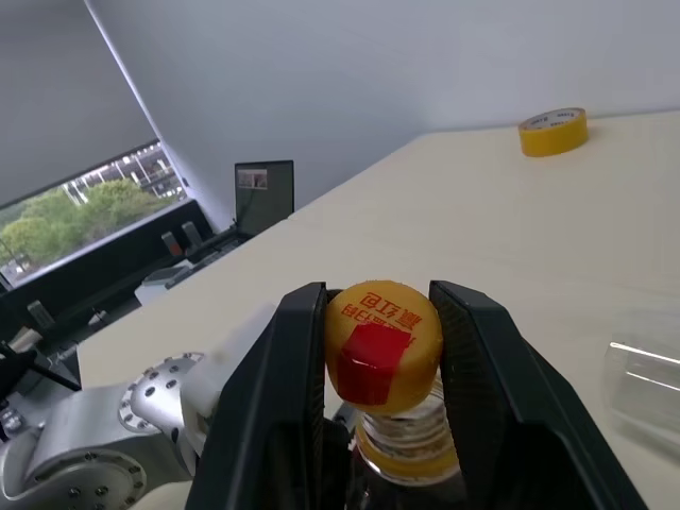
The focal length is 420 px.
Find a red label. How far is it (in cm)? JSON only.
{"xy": [372, 353], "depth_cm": 8.2}
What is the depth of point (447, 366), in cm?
8.5
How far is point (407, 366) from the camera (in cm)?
8.1
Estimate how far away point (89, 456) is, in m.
0.210
